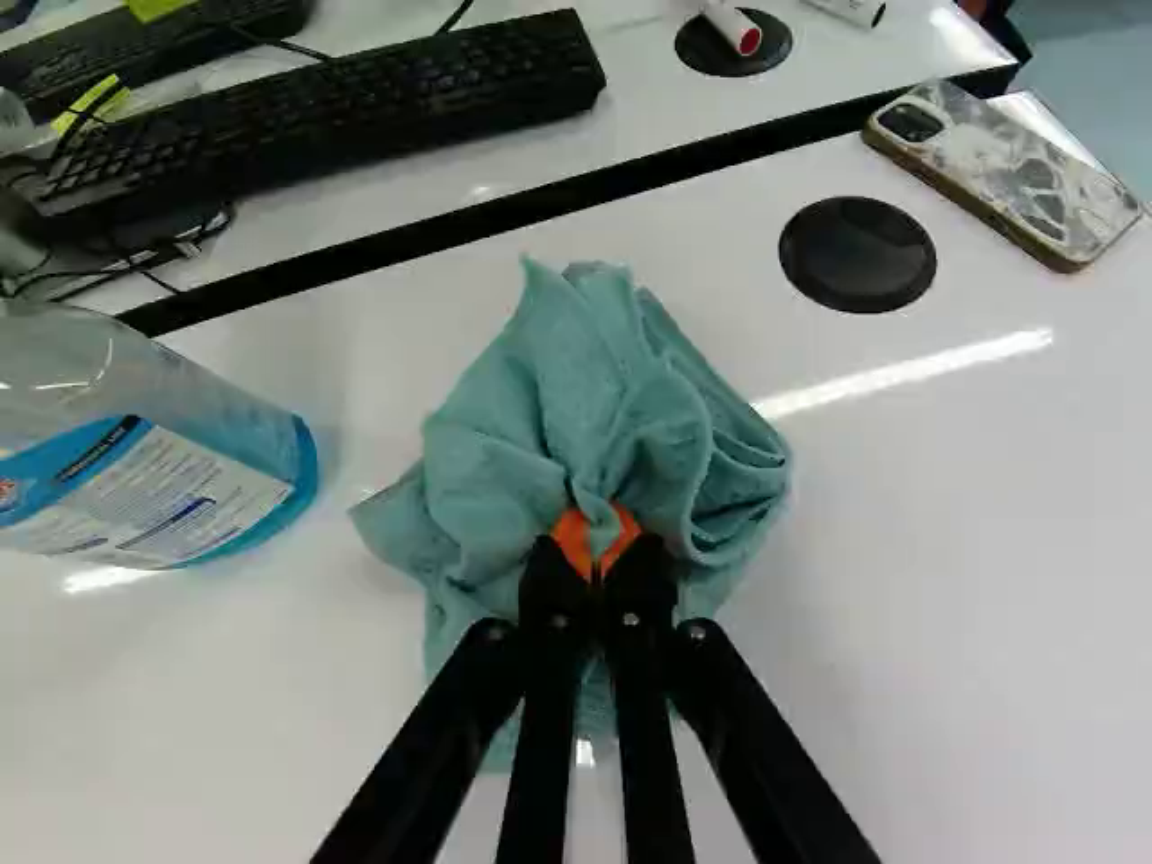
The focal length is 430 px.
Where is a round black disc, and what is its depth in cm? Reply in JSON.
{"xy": [857, 254], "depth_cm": 25.9}
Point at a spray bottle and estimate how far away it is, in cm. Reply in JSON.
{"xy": [170, 459], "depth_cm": 16.3}
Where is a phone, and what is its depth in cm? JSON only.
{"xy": [1008, 170], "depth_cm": 26.1}
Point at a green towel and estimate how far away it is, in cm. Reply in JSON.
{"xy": [585, 387], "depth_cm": 15.4}
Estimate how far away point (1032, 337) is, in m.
0.232
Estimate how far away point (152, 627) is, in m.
0.217
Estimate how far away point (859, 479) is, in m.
0.215
